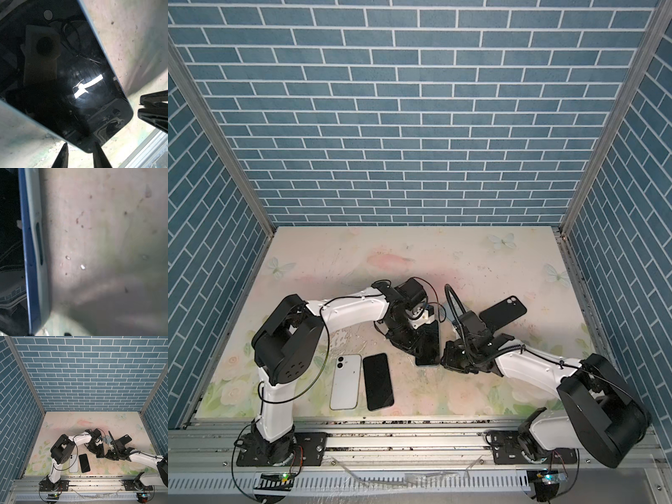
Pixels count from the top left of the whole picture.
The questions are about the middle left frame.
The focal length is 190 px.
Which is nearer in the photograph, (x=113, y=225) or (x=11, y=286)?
(x=113, y=225)

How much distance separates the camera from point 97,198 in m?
0.085

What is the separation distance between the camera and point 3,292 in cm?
11.1

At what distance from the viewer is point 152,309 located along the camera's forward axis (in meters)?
0.092

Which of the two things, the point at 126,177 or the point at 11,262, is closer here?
the point at 126,177

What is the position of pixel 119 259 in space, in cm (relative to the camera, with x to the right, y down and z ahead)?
(1.4, 0.3, 9.0)

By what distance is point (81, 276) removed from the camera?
0.100 m

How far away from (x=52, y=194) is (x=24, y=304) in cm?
6.0

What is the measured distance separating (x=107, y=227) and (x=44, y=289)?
4.5 cm

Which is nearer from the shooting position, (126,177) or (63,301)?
(126,177)

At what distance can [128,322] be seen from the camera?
99 mm

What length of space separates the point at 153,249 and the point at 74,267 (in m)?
0.036

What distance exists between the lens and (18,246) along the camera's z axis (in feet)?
0.331

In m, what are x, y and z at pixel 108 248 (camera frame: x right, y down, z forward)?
(0.010, -0.002, 0.090)

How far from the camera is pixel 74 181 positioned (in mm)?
86

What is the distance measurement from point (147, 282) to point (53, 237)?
0.046 m

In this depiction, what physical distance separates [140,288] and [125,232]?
2.4 cm

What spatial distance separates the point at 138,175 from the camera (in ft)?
0.254

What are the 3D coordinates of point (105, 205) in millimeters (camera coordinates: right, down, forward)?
(9, -19, 85)

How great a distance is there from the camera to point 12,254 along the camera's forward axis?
0.103m
